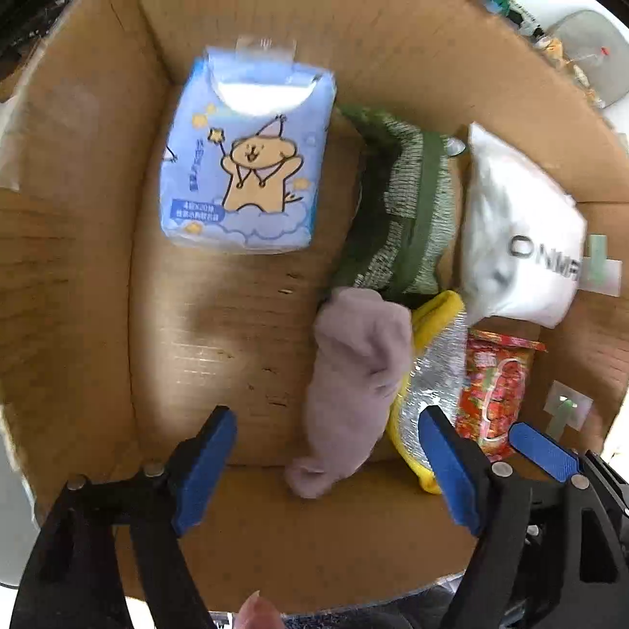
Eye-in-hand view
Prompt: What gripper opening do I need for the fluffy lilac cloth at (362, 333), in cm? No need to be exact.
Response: 5 cm

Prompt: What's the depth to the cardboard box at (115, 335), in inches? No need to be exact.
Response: 5 in

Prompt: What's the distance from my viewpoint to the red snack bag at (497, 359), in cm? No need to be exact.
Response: 18 cm

